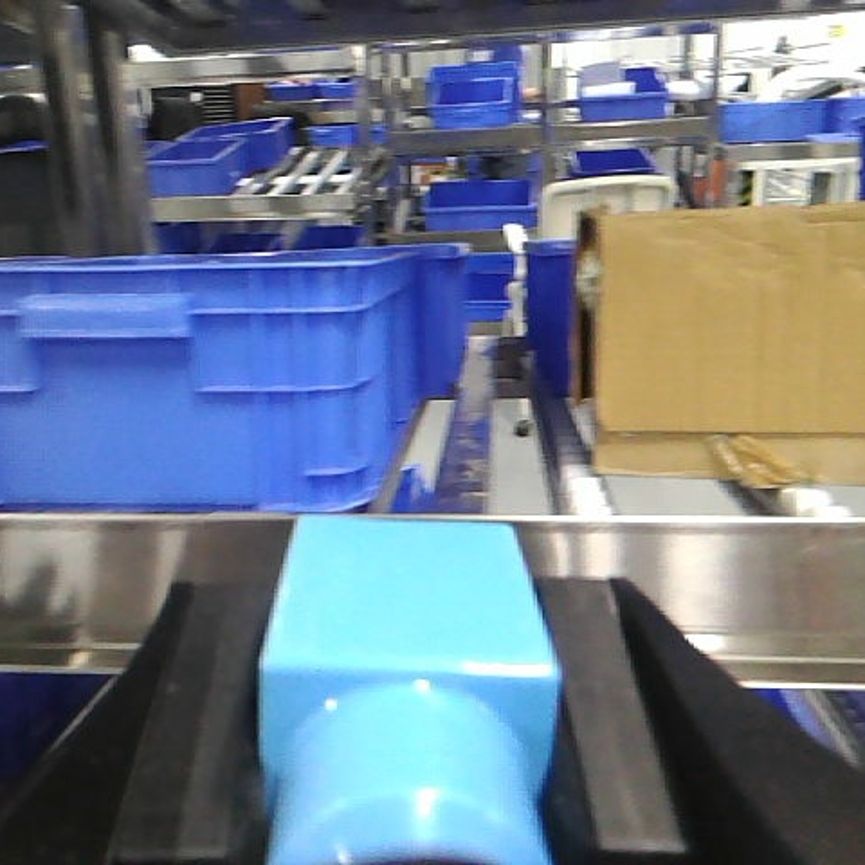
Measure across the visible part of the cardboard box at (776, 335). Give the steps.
Real size ≈ 19.0 cm
Opposite edges: (776, 206), (776, 485)
Size in the image = 485 − 206 = 279 px
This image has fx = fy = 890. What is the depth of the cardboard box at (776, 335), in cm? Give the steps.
Depth = focal length × real size ÷ size in the image = 890 × 19.0 ÷ 279 = 60.6 cm
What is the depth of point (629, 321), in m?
0.642
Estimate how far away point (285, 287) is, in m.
0.538
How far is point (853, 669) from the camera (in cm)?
49.6
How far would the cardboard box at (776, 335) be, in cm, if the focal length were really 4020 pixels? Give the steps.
Depth = focal length × real size ÷ size in the image = 4020 × 19.0 ÷ 279 = 273.8 cm
